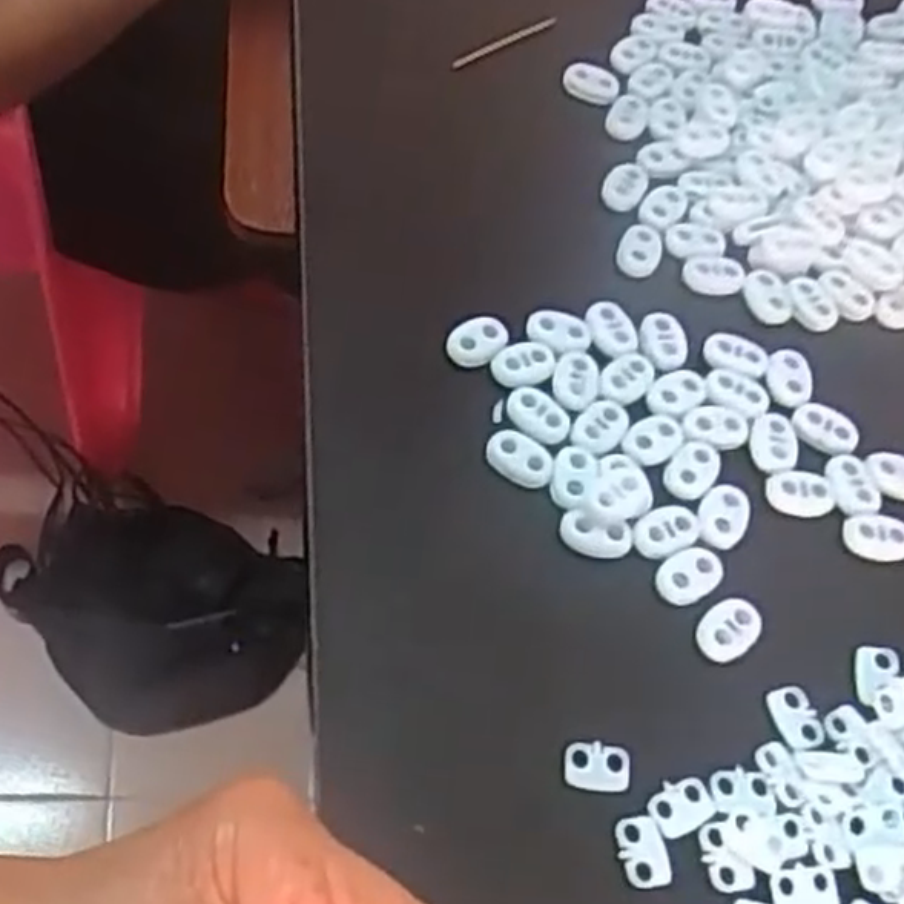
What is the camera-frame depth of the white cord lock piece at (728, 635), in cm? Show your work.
Opposite edges: (728, 598), (728, 664)
Actual span across the line of sight ≈ 2.0 cm
Span in pixels = 664 - 598 = 66 px
Focal length ≈ 1110 px
Depth = focal length × actual span / span in pixels = 1110 × 2.0 / 66 = 33.6 cm
